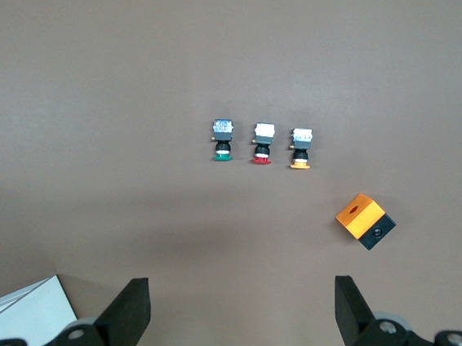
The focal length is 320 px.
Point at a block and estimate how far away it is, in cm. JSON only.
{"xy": [363, 217], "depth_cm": 57.5}
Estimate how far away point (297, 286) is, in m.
0.666
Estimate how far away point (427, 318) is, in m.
0.683
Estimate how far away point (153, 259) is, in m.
0.649
